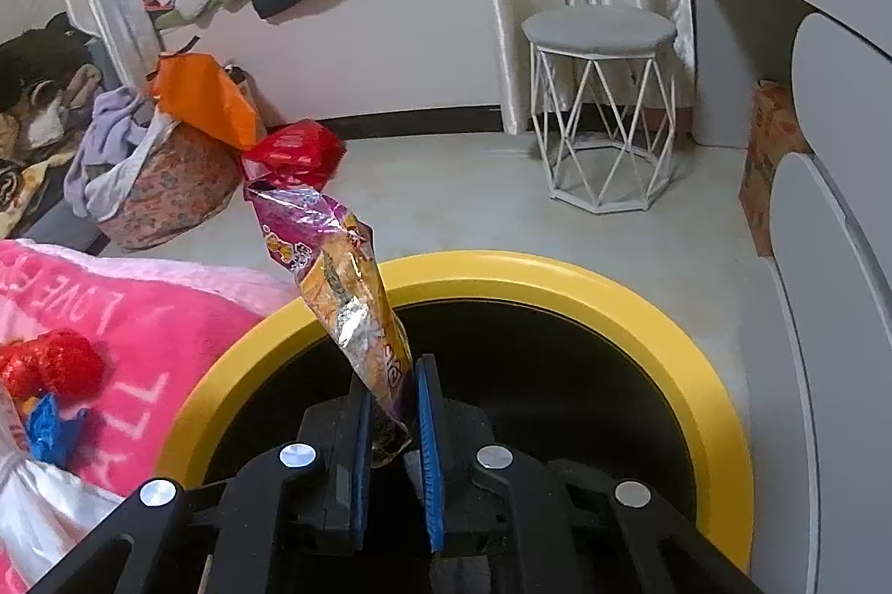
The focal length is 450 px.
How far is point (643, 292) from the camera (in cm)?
81.9
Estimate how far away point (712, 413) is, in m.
0.143
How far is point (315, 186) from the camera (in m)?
1.455
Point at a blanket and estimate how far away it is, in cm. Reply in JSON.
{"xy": [162, 323], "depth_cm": 30.9}
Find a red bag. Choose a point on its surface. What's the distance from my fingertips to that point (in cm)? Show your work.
Where the fingertips would meet: pixel (399, 381), depth: about 12.9 cm
Red bag: pixel (301, 154), depth: about 144.9 cm
Forward = object depth - fingertip depth = 144.9 - 12.9 = 132.0 cm
Right of the fingertips: about -31.0 cm
Down from the fingertips: about -37.7 cm
Straight-line distance = sqrt(forward^2 + right^2 + down^2) = sqrt(132.0^2 + (-31.0)^2 + (-37.7)^2) = 140.7 cm
